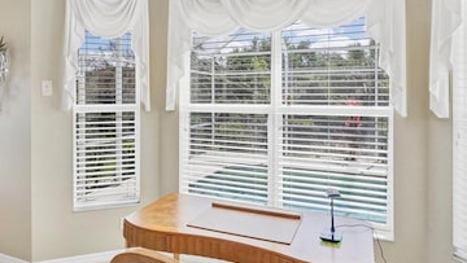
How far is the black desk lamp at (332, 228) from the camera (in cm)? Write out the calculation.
Endpoints: (330, 188), (330, 243)
Actual size ~ 28.6 cm
Apparent size = 243 - 188 = 55 px
Focal length ~ 380 px
Depth = focal length * actual size / apparent size = 380 * 28.6 / 55 = 197.6 cm
